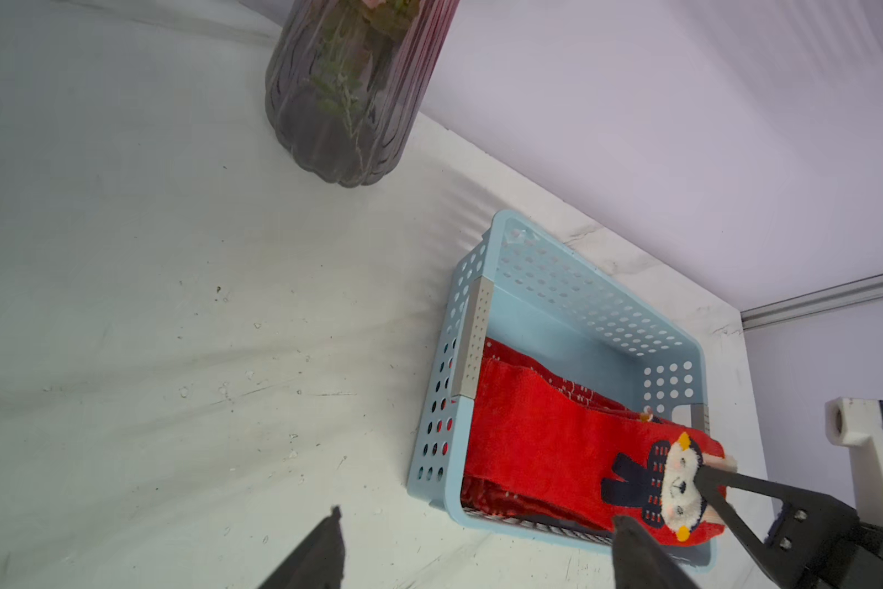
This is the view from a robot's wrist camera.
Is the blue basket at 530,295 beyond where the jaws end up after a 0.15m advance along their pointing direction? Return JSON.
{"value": true}
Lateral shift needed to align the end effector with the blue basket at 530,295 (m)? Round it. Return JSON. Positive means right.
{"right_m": 0.05}
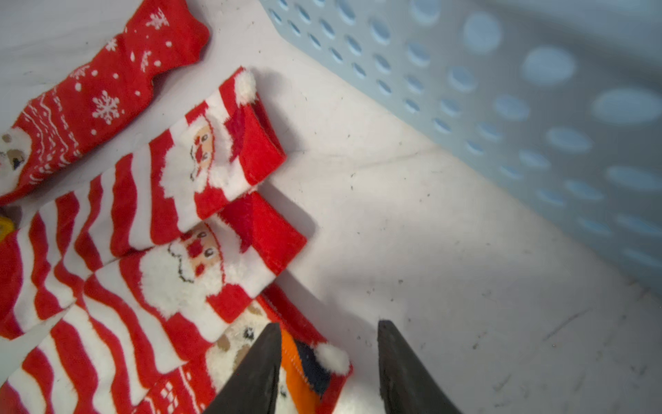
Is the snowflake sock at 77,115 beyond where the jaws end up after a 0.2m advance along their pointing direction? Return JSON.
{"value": false}
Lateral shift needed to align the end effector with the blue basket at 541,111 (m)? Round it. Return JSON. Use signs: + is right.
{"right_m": 0.05}
